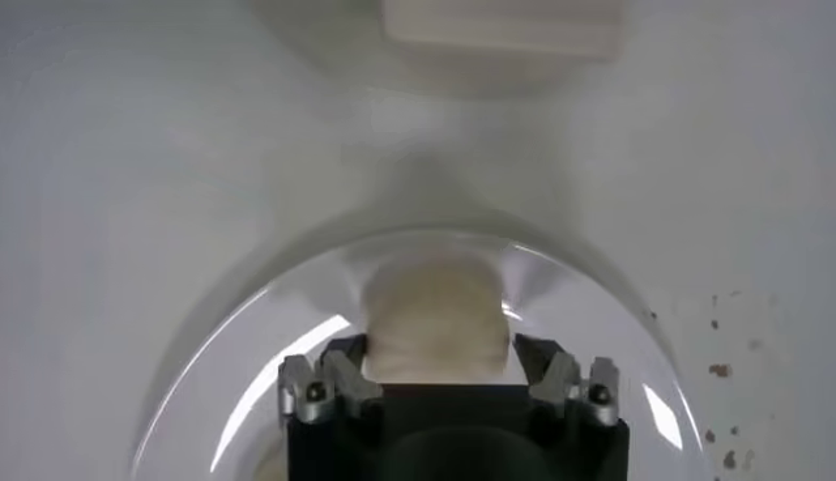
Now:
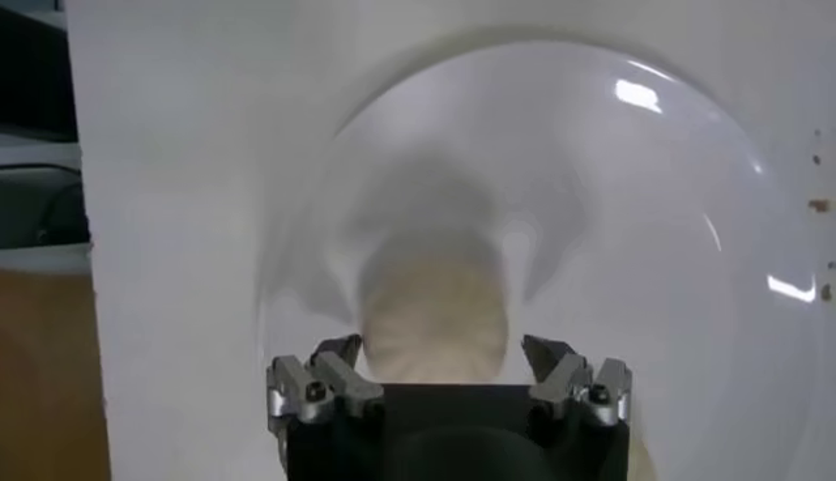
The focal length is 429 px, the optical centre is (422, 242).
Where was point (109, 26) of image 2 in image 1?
out of view
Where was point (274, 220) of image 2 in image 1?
[153, 402]
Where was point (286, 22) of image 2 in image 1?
[176, 198]
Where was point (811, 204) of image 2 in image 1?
[712, 369]
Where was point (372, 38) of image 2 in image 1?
[264, 214]
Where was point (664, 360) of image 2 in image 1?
out of view
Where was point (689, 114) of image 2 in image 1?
[575, 301]
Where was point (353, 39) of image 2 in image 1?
[244, 215]
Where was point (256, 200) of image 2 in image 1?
[134, 382]
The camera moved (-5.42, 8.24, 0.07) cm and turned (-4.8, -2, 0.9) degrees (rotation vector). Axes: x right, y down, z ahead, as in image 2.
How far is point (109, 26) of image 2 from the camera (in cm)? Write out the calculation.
Same point in image 1: out of view, so can't triangulate
Depth ≈ 23.6 cm
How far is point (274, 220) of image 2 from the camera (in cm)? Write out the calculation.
Same point in image 1: (153, 402)
Lens distortion: small
Without the rotation = (153, 402) rotated by (4.8, 2, -0.9) degrees = (182, 363)
Parallax in y = 363 - 220 = 143 px
Pixels from centre = 363 - 242 = 121 px
Depth = (focal length * move down - pixels from centre * move ahead) / parallax = (429 * 8.24 - 121 * 0.07) / 143 = (3534.96 - 8.47) / 143 = 3526.49 / 143 = 24.7 cm
